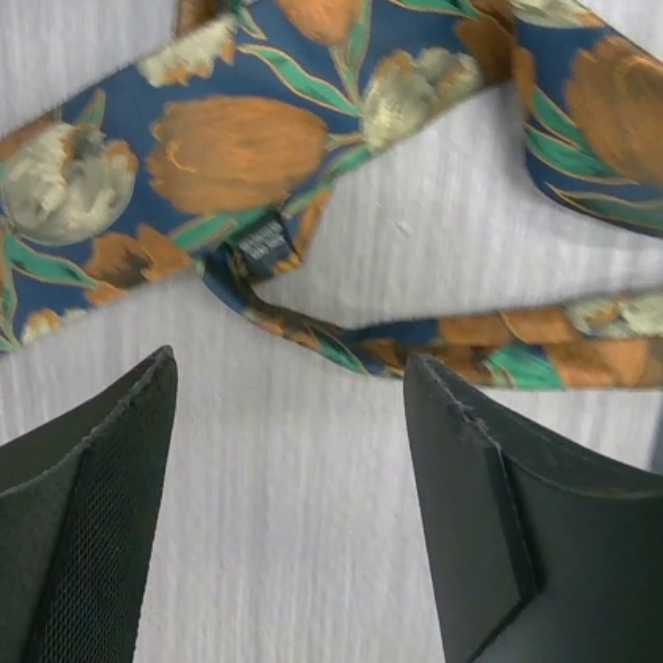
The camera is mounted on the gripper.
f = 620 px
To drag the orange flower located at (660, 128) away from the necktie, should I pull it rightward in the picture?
yes
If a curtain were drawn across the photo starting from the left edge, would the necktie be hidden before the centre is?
yes
